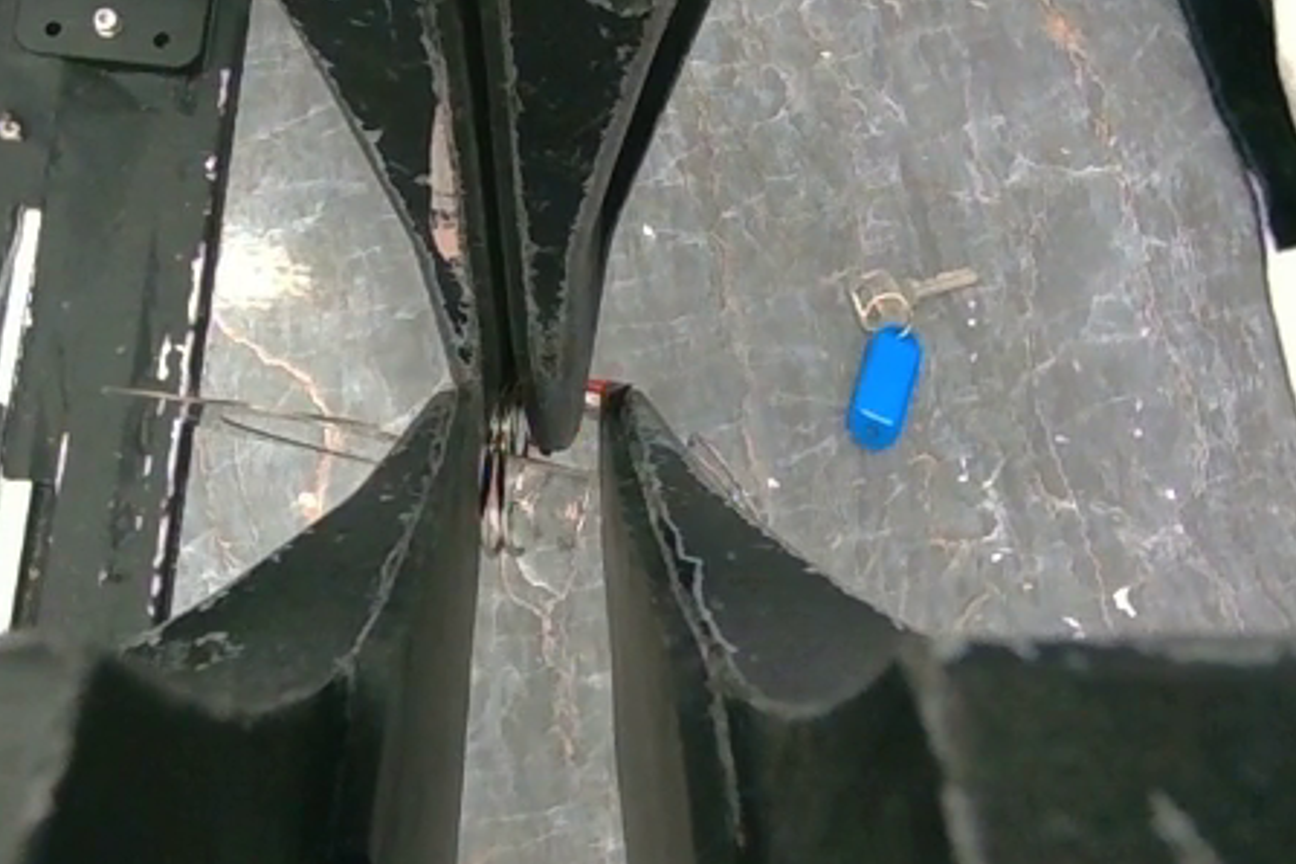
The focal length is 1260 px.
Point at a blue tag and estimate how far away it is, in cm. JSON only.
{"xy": [888, 369], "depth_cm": 47.3}
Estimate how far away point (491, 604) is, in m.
0.45
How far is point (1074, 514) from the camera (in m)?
0.48
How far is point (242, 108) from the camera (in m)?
0.48
